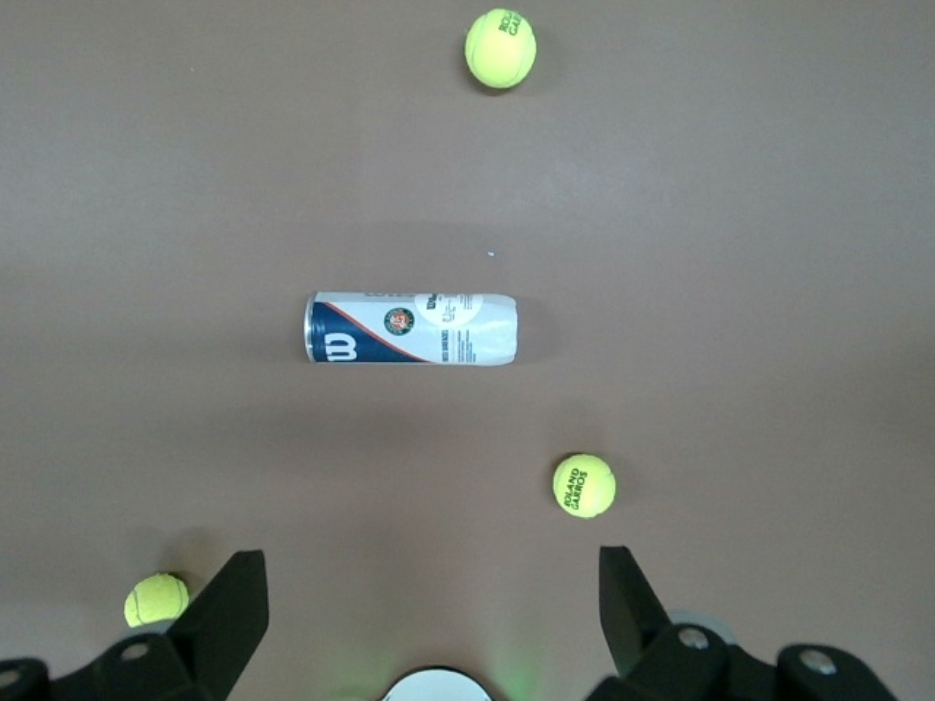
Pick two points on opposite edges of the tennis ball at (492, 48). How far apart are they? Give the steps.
Physical size ~ 6.7 cm
Edges: (465, 48), (535, 48)
Size in the image = 535 - 465 = 70 px
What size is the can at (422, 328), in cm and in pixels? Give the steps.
Physical size ~ 21.0 cm
Edges: (304, 327), (516, 329)
Size in the image = sqrt((516 - 304)**2 + (329 - 327)**2) = 212 px
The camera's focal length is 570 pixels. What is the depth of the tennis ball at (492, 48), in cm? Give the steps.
Distance = focal length * physical size / size in the image = 570 * 6.7 / 70 = 54.6 cm
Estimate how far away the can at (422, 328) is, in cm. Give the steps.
Distance = focal length * physical size / size in the image = 570 * 21.0 / 212 = 56.5 cm
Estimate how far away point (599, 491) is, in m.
0.603
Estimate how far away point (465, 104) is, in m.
0.588
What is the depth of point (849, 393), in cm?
63.9
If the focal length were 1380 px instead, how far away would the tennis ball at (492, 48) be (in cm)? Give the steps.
Distance = focal length * physical size / size in the image = 1380 * 6.7 / 70 = 132.1 cm
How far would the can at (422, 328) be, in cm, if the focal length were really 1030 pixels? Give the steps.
Distance = focal length * physical size / size in the image = 1030 * 21.0 / 212 = 102.0 cm
